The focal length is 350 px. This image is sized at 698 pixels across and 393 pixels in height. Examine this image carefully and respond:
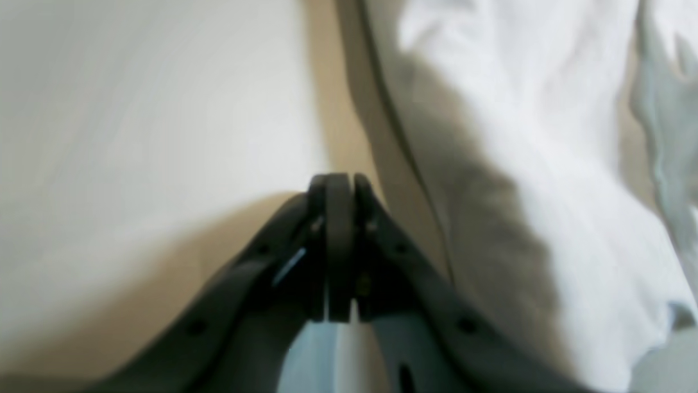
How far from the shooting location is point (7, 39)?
10.6 cm

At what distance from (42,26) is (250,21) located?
0.068 m

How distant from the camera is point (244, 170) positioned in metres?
0.129

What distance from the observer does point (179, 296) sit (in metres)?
0.115

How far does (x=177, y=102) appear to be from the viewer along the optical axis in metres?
0.123

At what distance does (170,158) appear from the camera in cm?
11.9

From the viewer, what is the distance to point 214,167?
125mm

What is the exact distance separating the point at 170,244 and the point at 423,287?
8.7 centimetres

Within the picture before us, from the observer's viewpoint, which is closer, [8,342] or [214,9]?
[8,342]

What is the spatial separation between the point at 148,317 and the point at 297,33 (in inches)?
4.76

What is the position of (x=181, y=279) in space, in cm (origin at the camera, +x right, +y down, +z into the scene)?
(-5.8, 2.9, 11.6)

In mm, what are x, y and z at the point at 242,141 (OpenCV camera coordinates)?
(-40, -20, 130)

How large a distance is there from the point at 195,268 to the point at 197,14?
3.68 inches

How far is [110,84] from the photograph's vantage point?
0.381 feet

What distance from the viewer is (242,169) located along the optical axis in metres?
0.129

